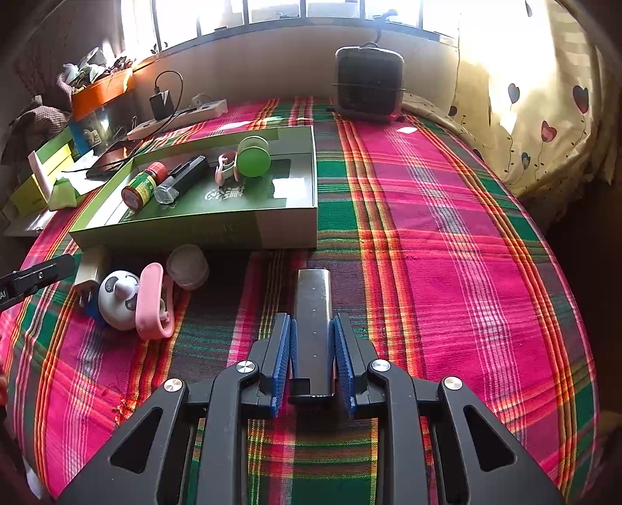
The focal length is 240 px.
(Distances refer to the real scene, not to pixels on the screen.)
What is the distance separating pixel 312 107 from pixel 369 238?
377 mm

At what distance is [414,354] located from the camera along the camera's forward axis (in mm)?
114

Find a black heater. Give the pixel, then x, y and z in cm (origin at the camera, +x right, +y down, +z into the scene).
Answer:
(367, 84), at (9.2, -27.7, 29.2)

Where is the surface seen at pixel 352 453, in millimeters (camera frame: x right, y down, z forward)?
(20, 90, 84)

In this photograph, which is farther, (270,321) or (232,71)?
(232,71)

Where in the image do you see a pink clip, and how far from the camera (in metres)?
(152, 301), 0.115 metres

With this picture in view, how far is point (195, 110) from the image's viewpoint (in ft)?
1.29

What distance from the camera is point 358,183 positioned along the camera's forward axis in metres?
0.21

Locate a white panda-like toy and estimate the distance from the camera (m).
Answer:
(119,299), 0.118 m

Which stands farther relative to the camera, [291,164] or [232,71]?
[232,71]

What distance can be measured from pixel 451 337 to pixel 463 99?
571 mm

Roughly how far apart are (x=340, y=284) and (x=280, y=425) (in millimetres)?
88

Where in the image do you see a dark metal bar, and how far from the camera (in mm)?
(314,299), 126 mm

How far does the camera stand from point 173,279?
0.455 ft

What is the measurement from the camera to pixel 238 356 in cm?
11.8

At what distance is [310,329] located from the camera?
11.4 cm

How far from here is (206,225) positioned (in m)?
0.14

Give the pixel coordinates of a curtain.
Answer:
[544,97]

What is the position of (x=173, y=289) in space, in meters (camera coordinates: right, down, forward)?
(-0.094, 0.020, 0.146)

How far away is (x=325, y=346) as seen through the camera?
0.352ft

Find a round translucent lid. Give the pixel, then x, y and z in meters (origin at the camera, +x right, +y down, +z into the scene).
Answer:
[189,272], at (-0.075, 0.007, 0.136)

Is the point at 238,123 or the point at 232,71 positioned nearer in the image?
the point at 238,123

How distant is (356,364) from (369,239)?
110 mm
